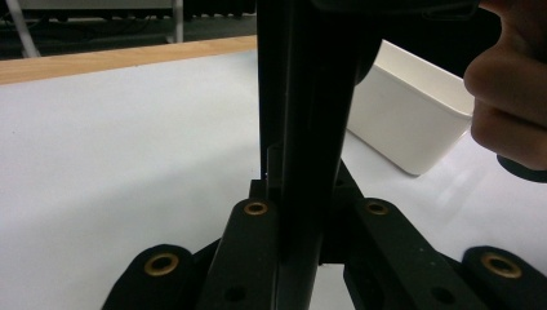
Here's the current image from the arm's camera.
Out of the case located at 310,97 and the surface at 49,234, closest to the camera is the case located at 310,97.
When the surface at 217,30 and the surface at 413,187 are compared by distance to the camera, the closer is the surface at 413,187.
The distance between the lens and the surface at 204,18 is 229.0 centimeters.
